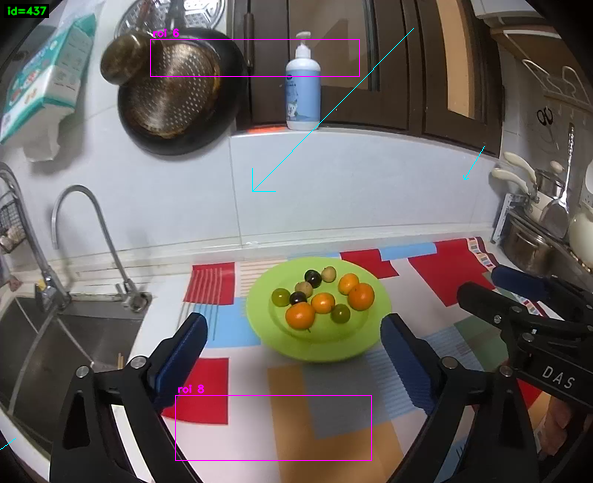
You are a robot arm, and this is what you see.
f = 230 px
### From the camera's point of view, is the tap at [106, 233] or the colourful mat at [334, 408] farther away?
The tap.

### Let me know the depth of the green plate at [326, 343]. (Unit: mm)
278 mm.

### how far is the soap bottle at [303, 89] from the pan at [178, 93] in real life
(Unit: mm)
194 mm.

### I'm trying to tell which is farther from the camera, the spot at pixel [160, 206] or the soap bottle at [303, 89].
The spot at pixel [160, 206].

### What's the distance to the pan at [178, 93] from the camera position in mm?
235 mm.

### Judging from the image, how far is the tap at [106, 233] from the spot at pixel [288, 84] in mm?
385 mm.

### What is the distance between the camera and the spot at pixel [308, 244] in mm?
436 mm.

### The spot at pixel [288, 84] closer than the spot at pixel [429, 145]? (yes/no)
Yes.

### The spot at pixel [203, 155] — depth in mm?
332 mm.

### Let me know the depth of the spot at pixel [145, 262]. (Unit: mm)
405 mm.

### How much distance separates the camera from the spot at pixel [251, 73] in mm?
319 mm.

